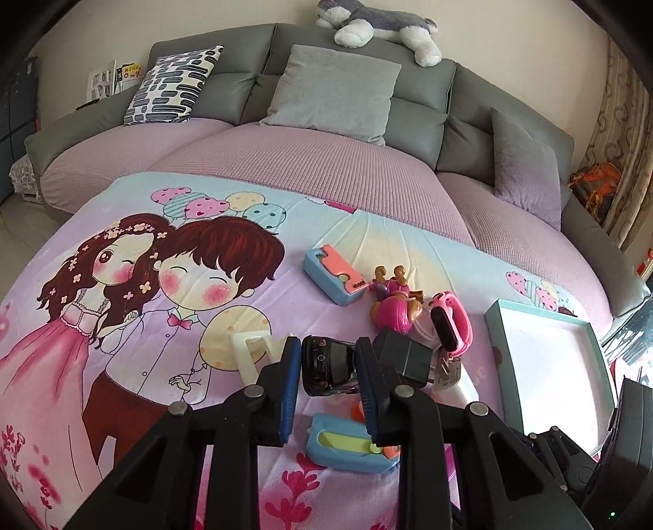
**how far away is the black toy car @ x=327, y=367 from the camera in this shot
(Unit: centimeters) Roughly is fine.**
12 centimeters

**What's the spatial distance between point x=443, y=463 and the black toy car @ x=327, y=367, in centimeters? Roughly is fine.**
8 centimeters

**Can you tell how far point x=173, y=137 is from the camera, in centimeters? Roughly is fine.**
57 centimeters

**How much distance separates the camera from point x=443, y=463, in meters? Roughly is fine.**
0.04 meters

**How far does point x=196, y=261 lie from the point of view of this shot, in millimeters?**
243 millimeters

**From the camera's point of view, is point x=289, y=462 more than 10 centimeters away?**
yes

